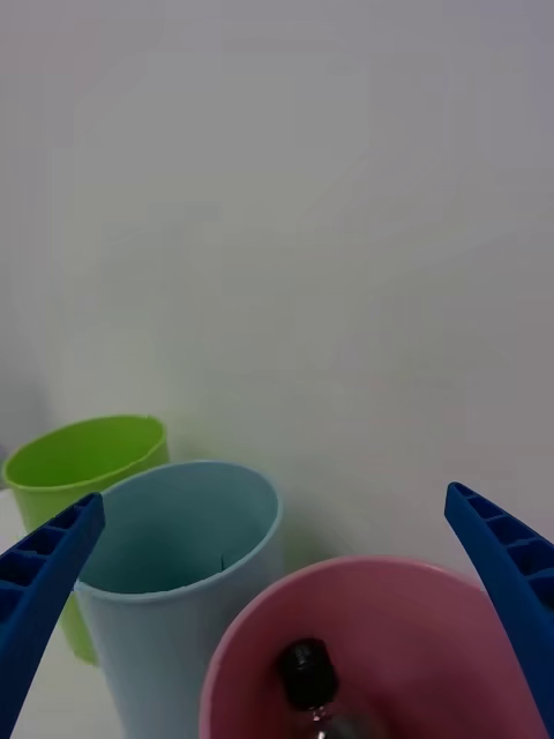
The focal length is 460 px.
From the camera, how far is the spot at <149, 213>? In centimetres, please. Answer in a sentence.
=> From the lens, the spot at <149, 213> is about 49.2 centimetres away.
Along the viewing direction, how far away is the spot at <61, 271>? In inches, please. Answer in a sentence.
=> From the lens, the spot at <61, 271> is about 27.4 inches away.
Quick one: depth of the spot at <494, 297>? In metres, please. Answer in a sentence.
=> The z-distance from the camera to the spot at <494, 297> is 0.273 metres.
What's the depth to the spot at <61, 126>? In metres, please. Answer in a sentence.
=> The spot at <61, 126> appears at a camera distance of 0.569 metres.
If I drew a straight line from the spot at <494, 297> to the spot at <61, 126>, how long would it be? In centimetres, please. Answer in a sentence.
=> In the real scene, the spot at <494, 297> and the spot at <61, 126> are separated by 56.6 centimetres, point to point.
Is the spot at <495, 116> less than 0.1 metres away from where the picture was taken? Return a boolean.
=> False
